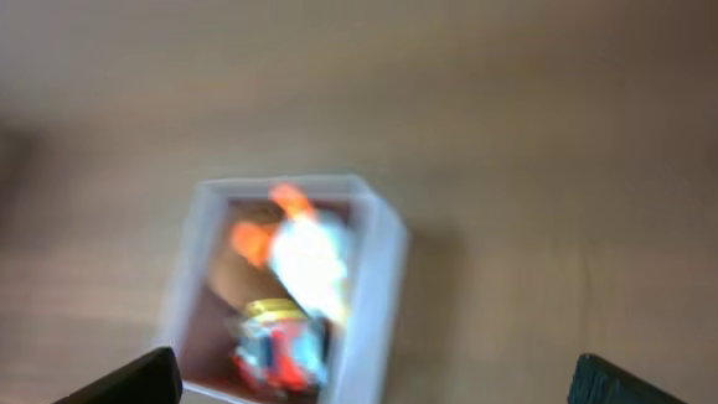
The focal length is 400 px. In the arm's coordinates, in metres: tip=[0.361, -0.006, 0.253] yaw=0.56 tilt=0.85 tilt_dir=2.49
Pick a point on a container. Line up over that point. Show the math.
Container: pixel (197, 311)
Going straight down, the gripper lands at: (504, 369)
Gap right in the picture: about -0.290 m
Gap up in the picture: about 0.052 m
Picture right, in the arm's axes = (cos(yaw), sin(yaw)) = (cos(0.56), sin(0.56)) = (0.847, 0.531)
Picture up, in the arm's axes = (-sin(yaw), cos(yaw)) = (-0.531, 0.847)
Move = gap right * picture right + gap up * picture up = -0.290 * (0.847, 0.531) + 0.052 * (-0.531, 0.847) = (-0.273, -0.110) m
Goal = tip + move = (0.361, -0.006) + (-0.273, -0.110) = (0.088, -0.116) m
Distance to move = sqrt((-0.273)^2 + (-0.110)^2) = 0.294 m
Lined up before moving (within 0.02 m)? 0.294 >= 0.02, so no
